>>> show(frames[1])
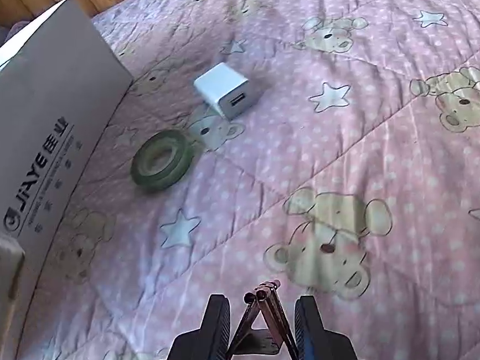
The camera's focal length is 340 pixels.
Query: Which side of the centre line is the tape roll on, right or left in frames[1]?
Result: Left.
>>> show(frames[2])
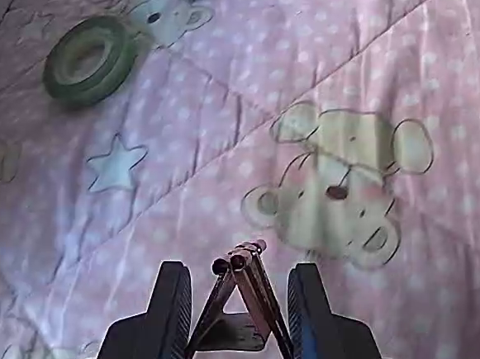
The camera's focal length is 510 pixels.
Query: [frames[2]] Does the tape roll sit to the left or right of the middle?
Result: Left.
